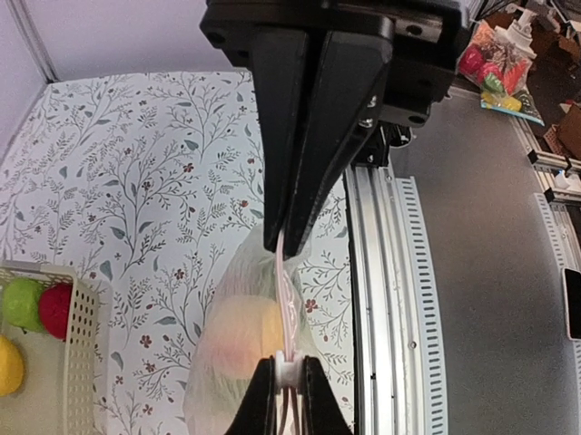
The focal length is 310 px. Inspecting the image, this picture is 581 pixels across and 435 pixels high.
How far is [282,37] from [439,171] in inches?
20.88

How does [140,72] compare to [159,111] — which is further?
[140,72]

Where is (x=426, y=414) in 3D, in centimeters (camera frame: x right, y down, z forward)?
(19.1, 27.8, 33.6)

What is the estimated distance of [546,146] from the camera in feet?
3.42

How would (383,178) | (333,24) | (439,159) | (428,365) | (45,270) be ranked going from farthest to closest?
(439,159) → (383,178) → (428,365) → (45,270) → (333,24)

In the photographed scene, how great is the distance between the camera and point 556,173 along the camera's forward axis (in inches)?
23.35

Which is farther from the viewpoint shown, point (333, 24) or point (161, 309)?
point (161, 309)

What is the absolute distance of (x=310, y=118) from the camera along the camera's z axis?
3.68 inches

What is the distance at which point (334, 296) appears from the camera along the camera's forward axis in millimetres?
410

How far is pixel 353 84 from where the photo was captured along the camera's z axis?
0.09 m

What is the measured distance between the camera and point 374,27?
3.25 inches

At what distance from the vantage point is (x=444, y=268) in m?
0.44

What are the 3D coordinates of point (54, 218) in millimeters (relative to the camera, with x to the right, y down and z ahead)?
(-393, 9, 419)

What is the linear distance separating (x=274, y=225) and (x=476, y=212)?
52.8cm

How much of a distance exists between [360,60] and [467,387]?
0.47 meters

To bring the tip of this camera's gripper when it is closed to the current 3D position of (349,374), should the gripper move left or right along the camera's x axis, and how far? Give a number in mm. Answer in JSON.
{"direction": "right", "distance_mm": 81}

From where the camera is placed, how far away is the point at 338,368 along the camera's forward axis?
36.5 centimetres

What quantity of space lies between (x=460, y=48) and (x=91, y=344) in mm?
465

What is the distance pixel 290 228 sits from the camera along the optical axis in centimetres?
10.6

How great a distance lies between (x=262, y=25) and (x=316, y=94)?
33 mm

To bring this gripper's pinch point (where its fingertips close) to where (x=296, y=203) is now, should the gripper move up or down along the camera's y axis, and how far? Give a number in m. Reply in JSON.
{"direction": "up", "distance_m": 0.055}

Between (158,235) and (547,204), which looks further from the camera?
(547,204)

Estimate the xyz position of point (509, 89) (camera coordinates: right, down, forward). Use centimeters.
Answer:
(55.7, -31.2, 59.7)

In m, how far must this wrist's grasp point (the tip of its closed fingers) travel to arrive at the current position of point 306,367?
0.01

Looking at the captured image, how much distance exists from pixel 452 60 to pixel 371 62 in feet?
0.13

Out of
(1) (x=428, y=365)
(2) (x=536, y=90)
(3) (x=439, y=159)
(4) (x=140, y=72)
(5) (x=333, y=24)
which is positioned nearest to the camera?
(5) (x=333, y=24)

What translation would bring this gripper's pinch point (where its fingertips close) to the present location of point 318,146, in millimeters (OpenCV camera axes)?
(9, -73, 2)
